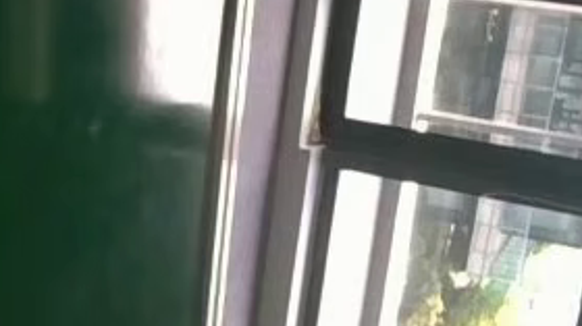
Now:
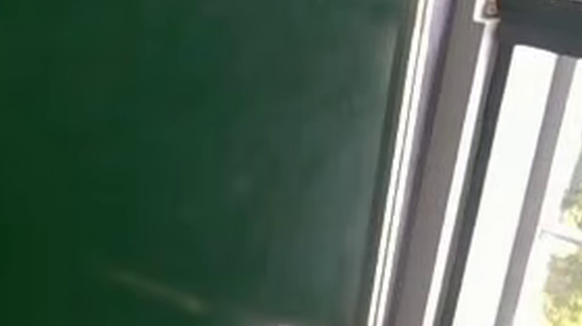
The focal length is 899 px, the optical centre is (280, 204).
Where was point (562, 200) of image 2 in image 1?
[399, 311]
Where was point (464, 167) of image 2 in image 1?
[307, 283]
